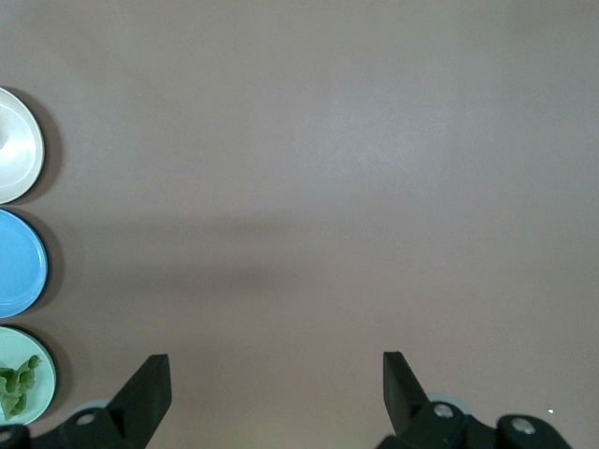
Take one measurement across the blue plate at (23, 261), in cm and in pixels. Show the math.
Actual size ≈ 15.5 cm
Opposite edges: (23, 222), (23, 310)
Size in pixels = 310 - 222 = 88 px
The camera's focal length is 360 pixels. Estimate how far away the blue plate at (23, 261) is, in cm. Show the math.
Depth = focal length × actual size / size in pixels = 360 × 15.5 / 88 = 63.4 cm
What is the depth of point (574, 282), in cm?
63.3
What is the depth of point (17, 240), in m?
0.62
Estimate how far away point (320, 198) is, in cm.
62.0
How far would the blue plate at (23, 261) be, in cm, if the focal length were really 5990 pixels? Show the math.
Depth = focal length × actual size / size in pixels = 5990 × 15.5 / 88 = 1055.1 cm
